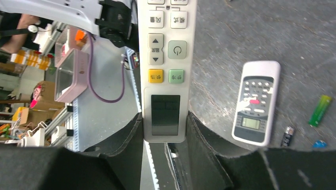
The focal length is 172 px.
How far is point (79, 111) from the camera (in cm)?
68.9
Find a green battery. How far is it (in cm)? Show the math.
Position in the image: (320, 110)
Edges: (312, 125), (327, 96)
Span in pixels = √((327 - 312)² + (125 - 96)²) = 33 px
Physical span ≈ 4.3 cm
Depth = focal length × physical span / span in pixels = 172 × 4.3 / 33 = 22.4 cm
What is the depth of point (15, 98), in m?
3.614
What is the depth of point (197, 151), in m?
0.085
